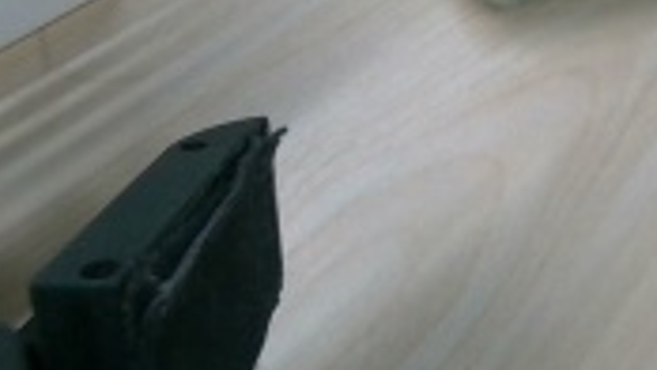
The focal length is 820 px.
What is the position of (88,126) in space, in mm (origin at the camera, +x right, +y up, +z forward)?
(-39, 10, 150)

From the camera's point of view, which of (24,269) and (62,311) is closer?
(62,311)

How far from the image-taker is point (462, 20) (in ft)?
0.54

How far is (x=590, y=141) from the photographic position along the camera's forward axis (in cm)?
15.4

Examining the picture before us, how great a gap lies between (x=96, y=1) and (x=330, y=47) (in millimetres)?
44

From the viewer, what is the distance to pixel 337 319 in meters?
0.14

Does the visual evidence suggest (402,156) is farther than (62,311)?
Yes

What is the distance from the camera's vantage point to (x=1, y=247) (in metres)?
0.14

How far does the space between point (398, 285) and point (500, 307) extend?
0.69 inches

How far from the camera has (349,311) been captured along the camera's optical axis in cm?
13.7

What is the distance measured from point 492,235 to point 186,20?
2.77 inches

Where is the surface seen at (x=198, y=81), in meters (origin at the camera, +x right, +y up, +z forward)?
(-0.023, 0.019, 0.155)

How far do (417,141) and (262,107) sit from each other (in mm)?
29

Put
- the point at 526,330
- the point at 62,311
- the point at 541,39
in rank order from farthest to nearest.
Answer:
the point at 541,39, the point at 526,330, the point at 62,311

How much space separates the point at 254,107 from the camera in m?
0.15

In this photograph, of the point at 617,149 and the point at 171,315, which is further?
the point at 617,149

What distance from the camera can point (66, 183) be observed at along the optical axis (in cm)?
14.5

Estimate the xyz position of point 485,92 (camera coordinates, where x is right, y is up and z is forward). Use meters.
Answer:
(0.031, 0.018, 0.158)

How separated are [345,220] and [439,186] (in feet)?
0.06

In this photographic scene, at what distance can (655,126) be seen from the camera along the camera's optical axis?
0.512 feet

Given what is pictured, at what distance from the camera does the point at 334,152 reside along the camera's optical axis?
0.15m

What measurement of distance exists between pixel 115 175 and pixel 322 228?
0.04m

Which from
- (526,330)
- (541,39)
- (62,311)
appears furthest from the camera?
(541,39)
